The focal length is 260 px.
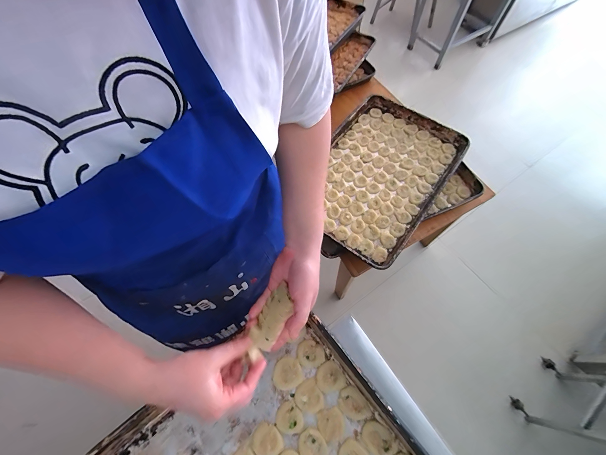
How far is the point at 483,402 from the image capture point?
121.0 centimetres

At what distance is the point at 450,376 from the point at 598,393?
0.525 meters

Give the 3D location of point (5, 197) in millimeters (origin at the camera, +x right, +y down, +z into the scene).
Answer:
(-171, -17, 150)

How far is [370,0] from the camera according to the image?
2.196 meters

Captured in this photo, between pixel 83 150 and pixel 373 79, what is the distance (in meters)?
1.270

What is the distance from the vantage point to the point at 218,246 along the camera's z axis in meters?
0.340

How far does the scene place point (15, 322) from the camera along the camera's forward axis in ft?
0.882

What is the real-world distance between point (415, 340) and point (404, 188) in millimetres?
1020

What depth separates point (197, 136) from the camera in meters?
0.179

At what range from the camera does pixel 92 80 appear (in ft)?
0.479

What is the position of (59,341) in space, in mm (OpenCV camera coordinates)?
(-260, 122, 279)

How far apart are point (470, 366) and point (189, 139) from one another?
5.364 ft

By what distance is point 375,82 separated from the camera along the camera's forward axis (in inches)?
46.05

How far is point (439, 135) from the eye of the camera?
0.977 meters

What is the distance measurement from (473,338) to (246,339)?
1449 millimetres

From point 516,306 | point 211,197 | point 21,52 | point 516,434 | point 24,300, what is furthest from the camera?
point 516,306

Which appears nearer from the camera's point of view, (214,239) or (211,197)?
(211,197)

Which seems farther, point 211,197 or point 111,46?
point 211,197

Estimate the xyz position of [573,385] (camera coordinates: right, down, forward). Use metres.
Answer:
(1.101, 0.642, 1.067)

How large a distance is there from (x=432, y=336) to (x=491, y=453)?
0.505 meters

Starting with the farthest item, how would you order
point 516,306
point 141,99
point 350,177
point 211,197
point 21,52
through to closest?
point 516,306 → point 350,177 → point 211,197 → point 141,99 → point 21,52

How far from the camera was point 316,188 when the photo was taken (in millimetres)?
366
